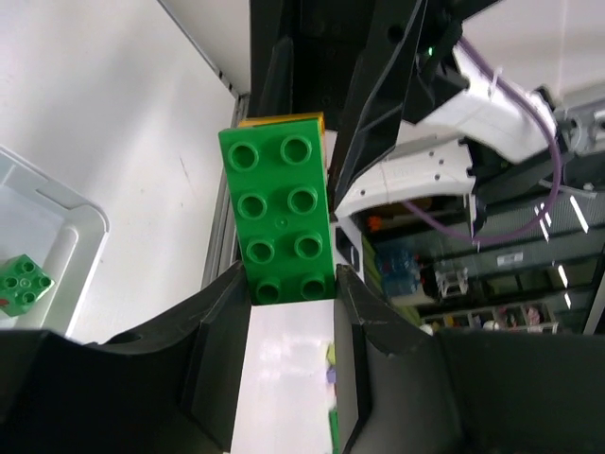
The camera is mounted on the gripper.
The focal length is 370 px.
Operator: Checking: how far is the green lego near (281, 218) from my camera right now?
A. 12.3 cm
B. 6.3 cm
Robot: A. 12.3 cm
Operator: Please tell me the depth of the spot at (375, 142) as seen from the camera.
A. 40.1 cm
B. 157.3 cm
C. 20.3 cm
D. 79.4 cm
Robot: C. 20.3 cm
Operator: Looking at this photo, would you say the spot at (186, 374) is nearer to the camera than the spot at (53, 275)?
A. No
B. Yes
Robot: B. Yes
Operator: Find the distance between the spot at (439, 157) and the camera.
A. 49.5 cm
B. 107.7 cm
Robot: A. 49.5 cm
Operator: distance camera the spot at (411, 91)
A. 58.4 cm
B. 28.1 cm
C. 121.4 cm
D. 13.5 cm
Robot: B. 28.1 cm
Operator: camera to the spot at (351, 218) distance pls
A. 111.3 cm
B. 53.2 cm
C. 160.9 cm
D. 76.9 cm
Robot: A. 111.3 cm
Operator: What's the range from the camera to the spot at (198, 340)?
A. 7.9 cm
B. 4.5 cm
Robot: A. 7.9 cm
